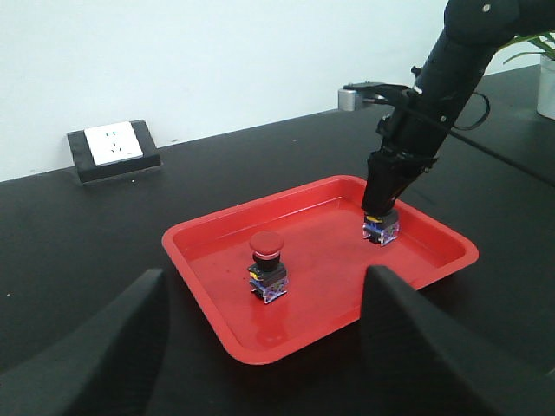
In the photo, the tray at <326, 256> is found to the right of the gripper.
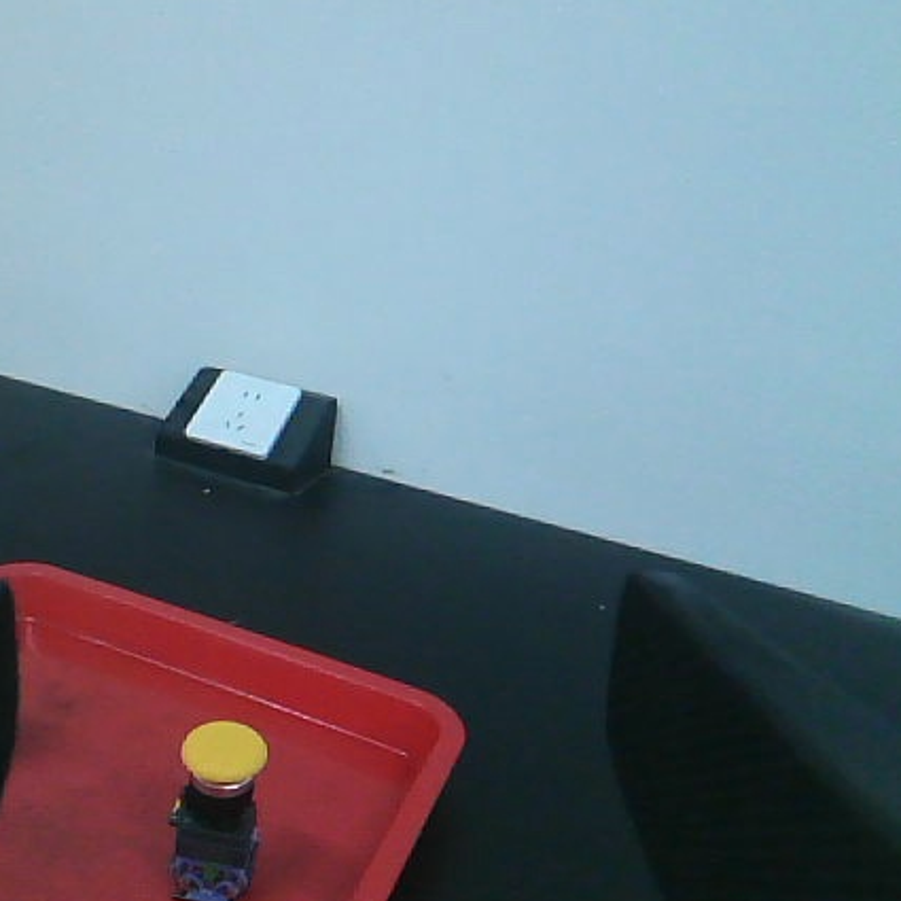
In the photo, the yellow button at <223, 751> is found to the left of the gripper.
